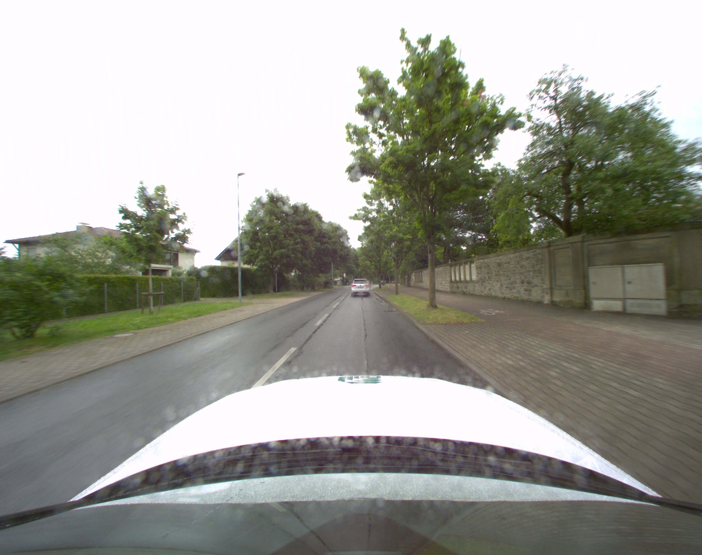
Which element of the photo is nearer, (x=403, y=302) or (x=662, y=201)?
(x=662, y=201)

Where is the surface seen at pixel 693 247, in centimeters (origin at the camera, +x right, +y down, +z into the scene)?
(916, -77, 713)

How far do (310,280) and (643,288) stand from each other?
3163cm

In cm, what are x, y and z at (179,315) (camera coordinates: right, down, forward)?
(-770, 170, 1150)

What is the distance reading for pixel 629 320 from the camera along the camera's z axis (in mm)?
6635

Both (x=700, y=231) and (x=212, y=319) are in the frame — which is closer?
(x=700, y=231)

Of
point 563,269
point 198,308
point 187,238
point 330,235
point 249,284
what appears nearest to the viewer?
point 563,269

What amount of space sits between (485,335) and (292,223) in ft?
73.9

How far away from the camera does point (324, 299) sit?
68.1 ft

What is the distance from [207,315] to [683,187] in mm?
16876

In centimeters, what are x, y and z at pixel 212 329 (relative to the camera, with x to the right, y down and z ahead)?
(-455, 167, 831)

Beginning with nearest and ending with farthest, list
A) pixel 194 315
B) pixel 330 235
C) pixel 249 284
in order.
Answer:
pixel 194 315 → pixel 249 284 → pixel 330 235

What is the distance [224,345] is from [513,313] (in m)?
8.84

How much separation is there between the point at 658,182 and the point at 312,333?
10.3 m

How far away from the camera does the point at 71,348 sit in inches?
246

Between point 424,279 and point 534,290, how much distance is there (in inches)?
761

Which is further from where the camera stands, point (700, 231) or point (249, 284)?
point (249, 284)

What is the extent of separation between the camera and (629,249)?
8004 millimetres

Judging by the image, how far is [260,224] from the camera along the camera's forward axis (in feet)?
79.2

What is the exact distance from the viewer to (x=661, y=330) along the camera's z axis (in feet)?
18.3

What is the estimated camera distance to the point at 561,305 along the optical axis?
9.56 meters

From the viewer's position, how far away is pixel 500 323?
25.0 feet

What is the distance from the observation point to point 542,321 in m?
7.31
